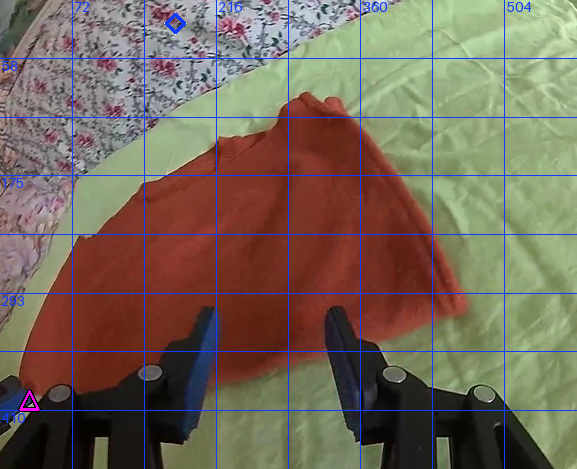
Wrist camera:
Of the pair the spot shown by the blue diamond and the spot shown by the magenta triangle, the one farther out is the spot shown by the blue diamond.
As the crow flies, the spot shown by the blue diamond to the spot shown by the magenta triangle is 59.0 cm.
